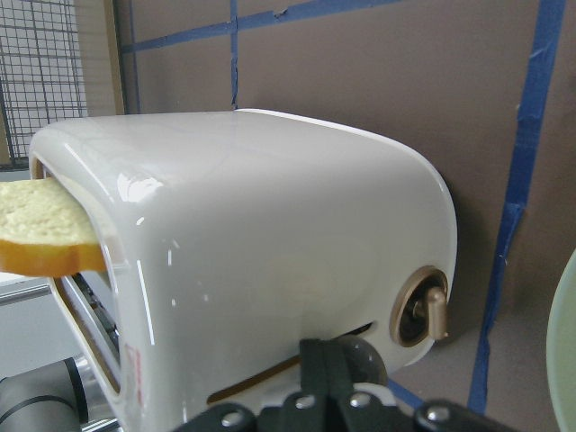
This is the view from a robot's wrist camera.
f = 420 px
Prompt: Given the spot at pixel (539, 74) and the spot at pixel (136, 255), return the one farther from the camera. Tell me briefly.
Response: The spot at pixel (539, 74).

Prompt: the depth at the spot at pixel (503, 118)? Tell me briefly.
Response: 0.191 m.

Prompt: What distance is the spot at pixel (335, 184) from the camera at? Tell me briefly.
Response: The depth is 0.165 m.

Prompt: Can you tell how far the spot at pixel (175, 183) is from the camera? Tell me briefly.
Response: About 0.141 m from the camera.

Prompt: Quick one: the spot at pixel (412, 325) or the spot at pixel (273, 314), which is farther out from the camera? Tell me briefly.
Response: It would be the spot at pixel (412, 325).

